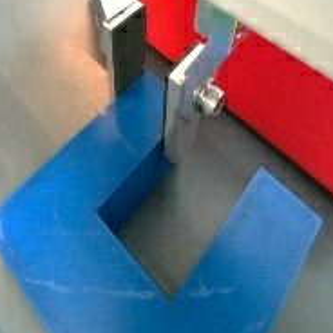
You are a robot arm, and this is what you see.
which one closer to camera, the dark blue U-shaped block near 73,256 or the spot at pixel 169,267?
dark blue U-shaped block near 73,256

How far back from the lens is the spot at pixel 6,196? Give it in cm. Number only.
14.3

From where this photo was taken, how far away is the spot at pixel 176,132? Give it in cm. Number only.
12.8

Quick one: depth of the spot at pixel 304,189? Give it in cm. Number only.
17.0

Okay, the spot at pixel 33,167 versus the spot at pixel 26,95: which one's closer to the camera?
spot at pixel 33,167

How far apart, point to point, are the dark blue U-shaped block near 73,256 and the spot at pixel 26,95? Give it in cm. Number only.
11.0

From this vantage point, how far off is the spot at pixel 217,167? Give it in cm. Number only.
16.9

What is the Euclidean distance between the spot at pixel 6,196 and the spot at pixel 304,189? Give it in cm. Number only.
16.7

